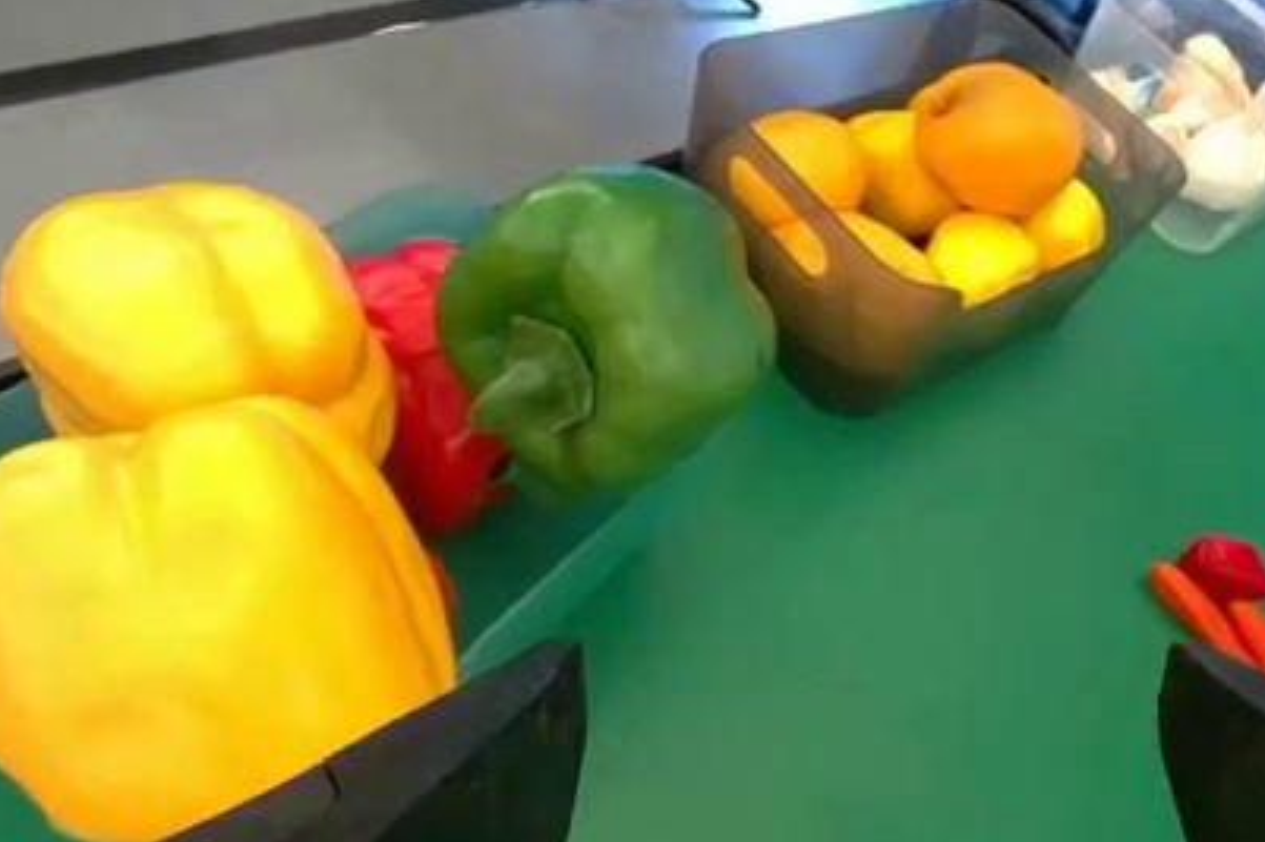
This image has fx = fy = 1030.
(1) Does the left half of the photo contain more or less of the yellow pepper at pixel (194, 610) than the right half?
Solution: More.
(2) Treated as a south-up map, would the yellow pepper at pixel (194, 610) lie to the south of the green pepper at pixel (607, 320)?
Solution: No.
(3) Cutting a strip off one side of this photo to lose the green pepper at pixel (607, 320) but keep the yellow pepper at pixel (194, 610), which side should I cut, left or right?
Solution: Right.
